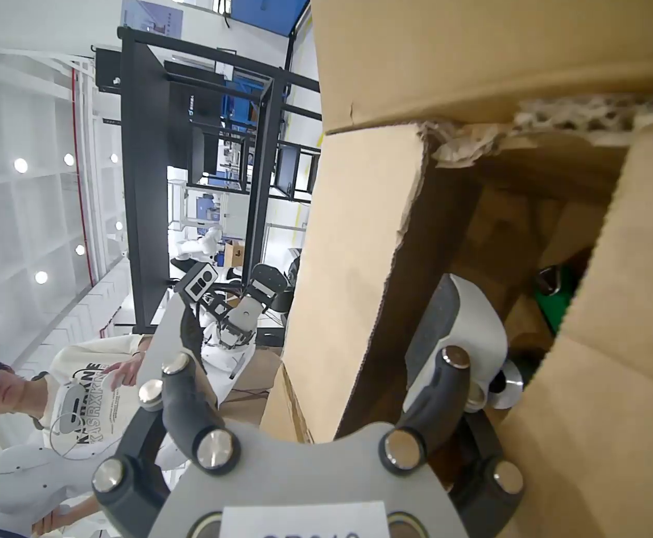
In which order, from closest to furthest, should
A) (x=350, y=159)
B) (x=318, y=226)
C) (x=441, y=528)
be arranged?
(x=441, y=528), (x=350, y=159), (x=318, y=226)

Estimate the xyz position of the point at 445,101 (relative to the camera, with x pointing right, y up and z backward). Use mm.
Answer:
(36, 51, -74)

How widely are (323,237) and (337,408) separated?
0.115m

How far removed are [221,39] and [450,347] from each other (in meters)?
3.942

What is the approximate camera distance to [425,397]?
0.064 meters

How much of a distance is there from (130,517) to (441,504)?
0.072 m

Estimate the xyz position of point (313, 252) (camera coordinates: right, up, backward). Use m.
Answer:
(-0.012, 0.010, -0.193)

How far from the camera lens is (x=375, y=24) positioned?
9.1 cm

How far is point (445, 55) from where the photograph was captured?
0.068m

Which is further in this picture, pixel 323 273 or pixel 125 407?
pixel 125 407

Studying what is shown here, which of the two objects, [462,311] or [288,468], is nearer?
[288,468]

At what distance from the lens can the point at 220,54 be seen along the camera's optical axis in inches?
20.02

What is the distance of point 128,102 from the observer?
1.705ft

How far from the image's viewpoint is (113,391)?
75.5cm

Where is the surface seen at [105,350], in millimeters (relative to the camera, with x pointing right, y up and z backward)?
(-788, -294, -835)

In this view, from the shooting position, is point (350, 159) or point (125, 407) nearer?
point (350, 159)

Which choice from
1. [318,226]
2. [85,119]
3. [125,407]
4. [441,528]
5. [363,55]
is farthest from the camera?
[85,119]

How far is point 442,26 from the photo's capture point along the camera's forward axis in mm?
65

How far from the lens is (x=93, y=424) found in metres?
0.711

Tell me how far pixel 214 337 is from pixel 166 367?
423 millimetres

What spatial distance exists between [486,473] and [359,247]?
10.2 cm

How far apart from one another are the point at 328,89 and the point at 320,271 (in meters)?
0.118

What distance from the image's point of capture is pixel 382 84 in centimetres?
9.9
